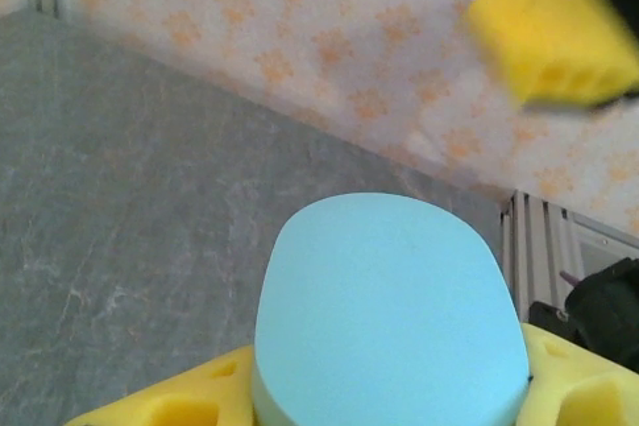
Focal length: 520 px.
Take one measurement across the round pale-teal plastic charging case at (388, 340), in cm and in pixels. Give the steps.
Actual span ≈ 3.6 cm
Opposite edges: (256, 340), (522, 340)
Span in the image = 522 - 256 = 266 px
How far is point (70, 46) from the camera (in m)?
0.667
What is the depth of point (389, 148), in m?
0.762
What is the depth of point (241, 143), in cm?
62.7
